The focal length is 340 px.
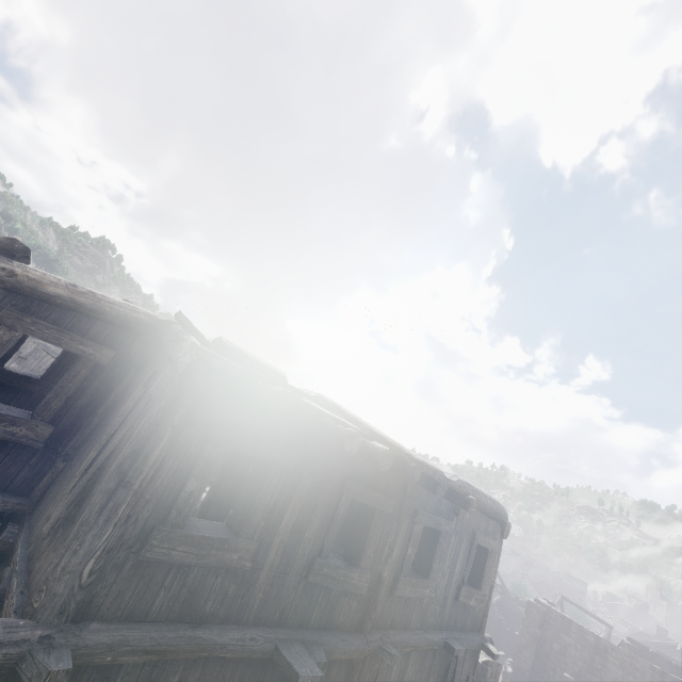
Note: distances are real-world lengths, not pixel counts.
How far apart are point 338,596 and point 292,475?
2.21m

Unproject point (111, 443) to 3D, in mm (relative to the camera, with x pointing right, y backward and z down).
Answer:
(-2642, -3924, 1183)

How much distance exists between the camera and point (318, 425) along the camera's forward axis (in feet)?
13.1

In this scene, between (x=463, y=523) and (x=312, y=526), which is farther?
(x=463, y=523)

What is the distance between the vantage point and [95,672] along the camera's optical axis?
10.3 feet

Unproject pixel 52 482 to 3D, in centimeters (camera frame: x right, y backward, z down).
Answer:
(-385, -456, 189)

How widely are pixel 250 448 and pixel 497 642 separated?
45.7 m

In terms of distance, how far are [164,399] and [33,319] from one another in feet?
8.19

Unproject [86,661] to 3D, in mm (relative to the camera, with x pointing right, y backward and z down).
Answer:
(-2232, -2994, 2812)

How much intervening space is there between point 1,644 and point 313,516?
125 inches

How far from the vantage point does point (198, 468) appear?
376cm

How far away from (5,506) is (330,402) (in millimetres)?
4267

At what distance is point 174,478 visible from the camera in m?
3.63

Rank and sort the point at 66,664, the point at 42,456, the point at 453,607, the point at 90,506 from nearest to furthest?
1. the point at 66,664
2. the point at 90,506
3. the point at 42,456
4. the point at 453,607

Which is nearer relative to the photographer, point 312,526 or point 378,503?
point 312,526

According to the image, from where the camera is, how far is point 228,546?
3.96m

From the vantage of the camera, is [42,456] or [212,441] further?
[42,456]

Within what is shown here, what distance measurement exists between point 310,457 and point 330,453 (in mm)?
349

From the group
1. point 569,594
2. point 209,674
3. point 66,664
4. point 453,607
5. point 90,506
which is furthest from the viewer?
point 569,594

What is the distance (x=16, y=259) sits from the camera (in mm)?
4559

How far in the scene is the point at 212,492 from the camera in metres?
6.10

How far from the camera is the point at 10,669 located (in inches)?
105

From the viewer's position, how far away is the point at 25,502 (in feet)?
14.3
